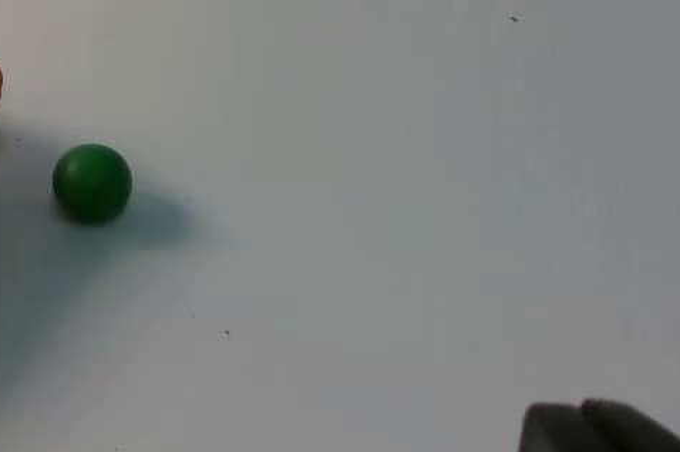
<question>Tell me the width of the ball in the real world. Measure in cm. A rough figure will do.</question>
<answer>It's about 4cm across.</answer>
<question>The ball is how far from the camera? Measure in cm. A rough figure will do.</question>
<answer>It's roughly 48cm from the lens.</answer>
